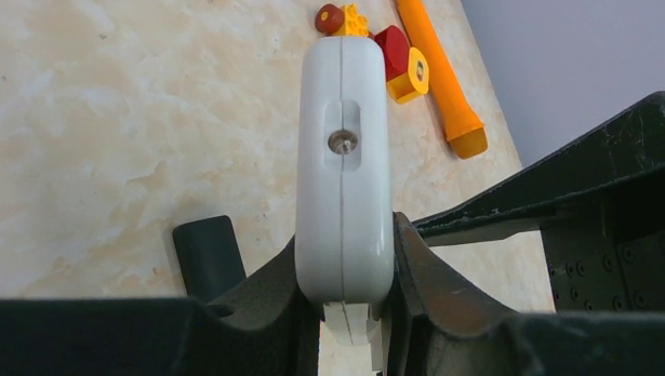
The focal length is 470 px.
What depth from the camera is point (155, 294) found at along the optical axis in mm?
271

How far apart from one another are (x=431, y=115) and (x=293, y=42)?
227 millimetres

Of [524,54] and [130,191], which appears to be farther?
[524,54]

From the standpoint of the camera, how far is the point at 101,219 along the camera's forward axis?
10.26 inches

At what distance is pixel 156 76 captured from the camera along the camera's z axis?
30.9cm

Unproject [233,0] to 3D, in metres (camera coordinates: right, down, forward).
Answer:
(-0.081, -0.154, 0.379)

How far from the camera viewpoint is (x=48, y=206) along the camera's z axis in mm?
244

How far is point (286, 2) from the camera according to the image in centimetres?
43.0

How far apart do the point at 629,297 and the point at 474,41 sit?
2.292ft

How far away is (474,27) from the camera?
0.839m

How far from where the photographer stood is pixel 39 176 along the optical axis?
0.244 m

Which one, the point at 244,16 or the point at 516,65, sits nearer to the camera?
the point at 244,16

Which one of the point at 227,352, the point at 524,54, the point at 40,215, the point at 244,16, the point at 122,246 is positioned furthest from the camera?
the point at 524,54

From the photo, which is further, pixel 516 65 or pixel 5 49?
pixel 516 65

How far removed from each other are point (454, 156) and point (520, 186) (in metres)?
0.442

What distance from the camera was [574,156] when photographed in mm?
146

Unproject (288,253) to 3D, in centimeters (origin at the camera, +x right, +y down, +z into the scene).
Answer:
(-1.0, 1.6, 11.4)

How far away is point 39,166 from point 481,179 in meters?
0.524

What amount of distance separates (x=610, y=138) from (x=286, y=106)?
11.35 inches

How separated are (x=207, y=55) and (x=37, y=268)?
183mm

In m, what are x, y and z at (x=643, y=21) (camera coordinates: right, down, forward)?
(0.478, -0.256, 0.671)

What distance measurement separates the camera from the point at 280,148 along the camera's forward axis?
373 mm

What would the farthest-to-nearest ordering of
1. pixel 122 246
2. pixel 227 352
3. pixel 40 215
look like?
pixel 122 246 > pixel 40 215 > pixel 227 352
